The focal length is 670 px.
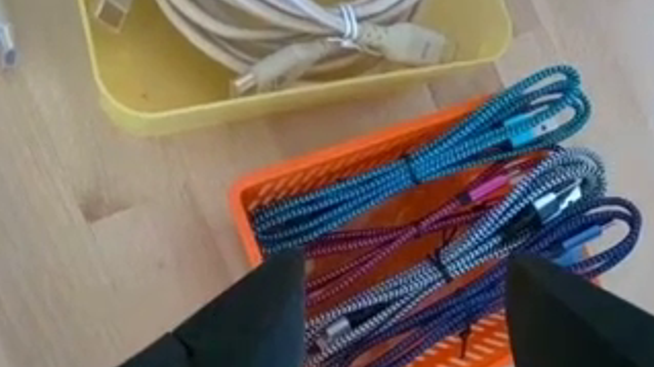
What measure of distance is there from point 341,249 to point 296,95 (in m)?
0.072

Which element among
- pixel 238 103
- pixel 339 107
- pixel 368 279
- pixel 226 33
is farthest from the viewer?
pixel 339 107

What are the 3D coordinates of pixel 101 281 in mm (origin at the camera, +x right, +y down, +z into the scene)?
(-96, 42, 289)

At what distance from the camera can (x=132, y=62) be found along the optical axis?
0.992 ft

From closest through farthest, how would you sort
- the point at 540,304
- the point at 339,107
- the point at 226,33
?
the point at 540,304 → the point at 226,33 → the point at 339,107

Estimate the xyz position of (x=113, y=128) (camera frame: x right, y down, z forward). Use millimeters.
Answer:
(-95, -25, 300)

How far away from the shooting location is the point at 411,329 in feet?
0.967

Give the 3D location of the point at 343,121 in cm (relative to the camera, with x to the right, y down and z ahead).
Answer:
(0.9, -3.2, 33.9)

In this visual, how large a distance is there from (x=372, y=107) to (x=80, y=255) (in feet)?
0.515

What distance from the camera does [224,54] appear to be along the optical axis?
29.0 cm

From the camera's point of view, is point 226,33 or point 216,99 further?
point 216,99

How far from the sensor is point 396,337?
0.295 meters

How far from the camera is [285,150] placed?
32.7cm

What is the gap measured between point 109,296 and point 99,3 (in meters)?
0.124

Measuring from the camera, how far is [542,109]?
297 mm

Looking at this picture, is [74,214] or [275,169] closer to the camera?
[275,169]

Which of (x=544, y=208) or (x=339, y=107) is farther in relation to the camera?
(x=339, y=107)

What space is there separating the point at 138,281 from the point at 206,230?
0.037 m

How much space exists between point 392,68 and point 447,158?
5.4 cm

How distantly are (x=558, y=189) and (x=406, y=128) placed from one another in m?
0.074

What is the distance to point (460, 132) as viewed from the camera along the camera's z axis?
0.971 feet

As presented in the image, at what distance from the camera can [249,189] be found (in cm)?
25.8

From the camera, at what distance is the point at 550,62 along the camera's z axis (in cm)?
39.6
